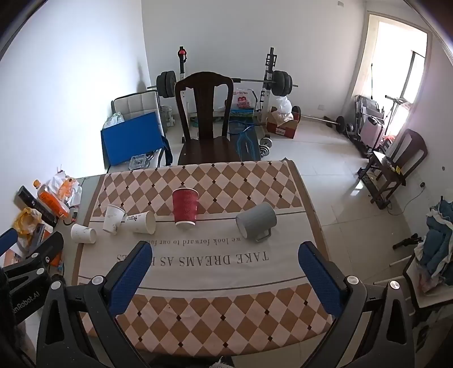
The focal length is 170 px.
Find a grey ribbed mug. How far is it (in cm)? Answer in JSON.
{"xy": [255, 222], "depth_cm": 48.8}
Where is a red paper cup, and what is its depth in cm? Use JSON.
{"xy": [184, 198], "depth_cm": 53.6}
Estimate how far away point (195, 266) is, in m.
0.48
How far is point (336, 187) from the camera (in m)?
1.62
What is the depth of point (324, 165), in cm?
182.6
